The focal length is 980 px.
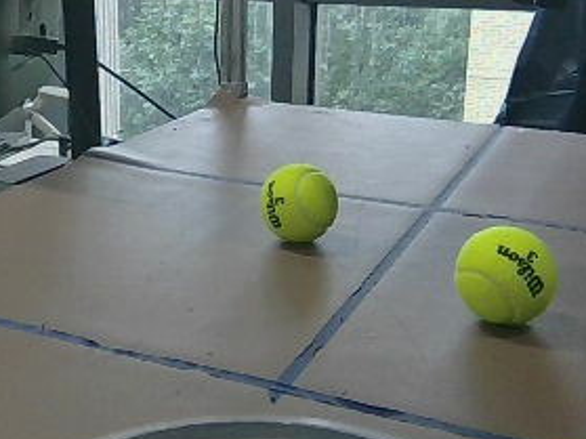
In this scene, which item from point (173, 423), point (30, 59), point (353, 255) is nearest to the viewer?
point (173, 423)

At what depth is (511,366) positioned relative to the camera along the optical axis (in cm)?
64.7

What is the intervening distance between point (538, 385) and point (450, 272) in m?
0.189

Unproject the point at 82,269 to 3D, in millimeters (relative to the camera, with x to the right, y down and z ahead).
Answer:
(-168, 41, 772)

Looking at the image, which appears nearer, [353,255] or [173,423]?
[173,423]

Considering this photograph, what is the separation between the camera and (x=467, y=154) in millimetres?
1177

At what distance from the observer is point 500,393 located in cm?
60.9

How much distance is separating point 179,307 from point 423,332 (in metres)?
0.173

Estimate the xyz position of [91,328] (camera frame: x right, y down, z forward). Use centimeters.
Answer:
(-13.9, 7.5, 66.7)

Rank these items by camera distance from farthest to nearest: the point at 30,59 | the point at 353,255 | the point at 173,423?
the point at 30,59, the point at 353,255, the point at 173,423

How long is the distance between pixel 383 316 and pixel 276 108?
0.725 m

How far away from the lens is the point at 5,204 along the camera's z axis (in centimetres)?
92.7

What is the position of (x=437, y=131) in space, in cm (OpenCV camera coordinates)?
(18.5, -11.4, 128.0)

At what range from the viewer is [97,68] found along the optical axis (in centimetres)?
123.9

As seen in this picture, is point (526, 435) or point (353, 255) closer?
point (526, 435)

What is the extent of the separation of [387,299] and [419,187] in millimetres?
309

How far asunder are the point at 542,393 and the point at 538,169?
546mm

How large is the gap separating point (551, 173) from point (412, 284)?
1.285 feet

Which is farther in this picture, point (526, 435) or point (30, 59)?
point (30, 59)

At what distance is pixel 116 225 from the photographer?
877mm

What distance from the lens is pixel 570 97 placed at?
2.304 metres

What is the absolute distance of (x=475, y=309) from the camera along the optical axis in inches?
27.44

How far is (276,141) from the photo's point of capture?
1.207 metres
